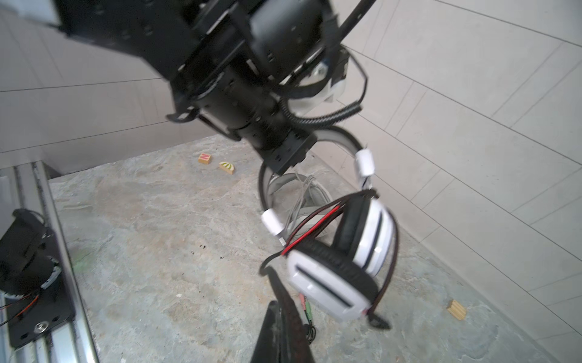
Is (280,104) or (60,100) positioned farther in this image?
(60,100)

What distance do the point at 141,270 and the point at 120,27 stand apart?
1.380 ft

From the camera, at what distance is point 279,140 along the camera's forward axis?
0.786 feet

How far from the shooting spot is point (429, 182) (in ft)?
1.833

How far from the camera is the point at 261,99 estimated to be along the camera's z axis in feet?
0.622

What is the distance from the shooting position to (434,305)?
1.628ft

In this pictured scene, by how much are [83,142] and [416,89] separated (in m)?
0.875

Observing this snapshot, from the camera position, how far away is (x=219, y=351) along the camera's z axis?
1.170 feet

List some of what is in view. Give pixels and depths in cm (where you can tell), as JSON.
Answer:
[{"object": "black cable", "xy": [396, 249]}, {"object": "black-and-white headset", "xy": [371, 238], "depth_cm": 20.7}]

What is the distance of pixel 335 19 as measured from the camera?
0.142m

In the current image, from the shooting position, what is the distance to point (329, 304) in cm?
20.4

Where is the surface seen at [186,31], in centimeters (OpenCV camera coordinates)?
(-5.8, -9.4, 12.6)

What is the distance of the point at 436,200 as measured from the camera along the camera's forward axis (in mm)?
561

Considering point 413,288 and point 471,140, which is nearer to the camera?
point 471,140

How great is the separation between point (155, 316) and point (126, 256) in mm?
138

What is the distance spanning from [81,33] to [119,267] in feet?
1.377

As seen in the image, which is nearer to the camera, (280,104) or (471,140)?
(280,104)

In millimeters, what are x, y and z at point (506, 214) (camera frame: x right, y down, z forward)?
(518, 41, 467)
